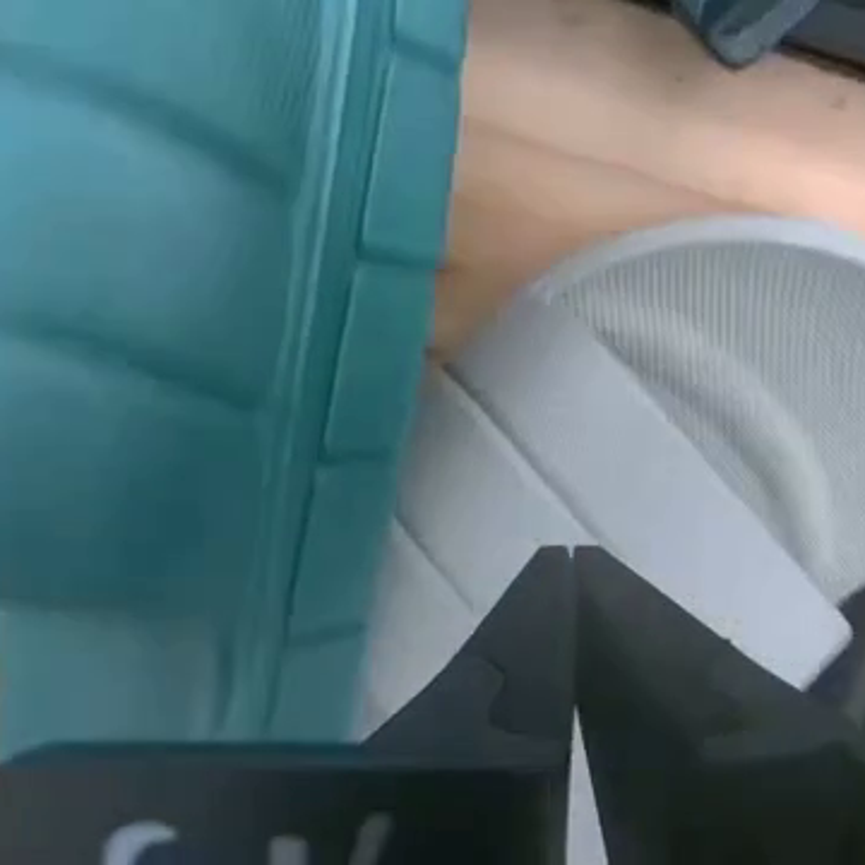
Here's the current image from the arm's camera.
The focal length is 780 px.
If the teal slide at <87, 373> were shoved sideways into the light grey rubber slide at <722, 409>, which side of the teal slide at <87, 373> would take the hit, left or right, as the camera sees it? Format: JSON
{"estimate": "right"}
If a person has spotted the teal slide at <87, 373>, is looking leftward in the picture the right advice for finding the light grey rubber slide at <722, 409>? Format: JSON
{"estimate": "no"}
In a depth image where larger numbers mean farther from the camera, which would have the smaller value, the teal slide at <87, 373> or the light grey rubber slide at <722, 409>? Format: JSON
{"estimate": "the teal slide"}
To stretch a string straight from the camera to one object, which needs the shorter string, the light grey rubber slide at <722, 409> or the teal slide at <87, 373>? Format: JSON
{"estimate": "the teal slide"}
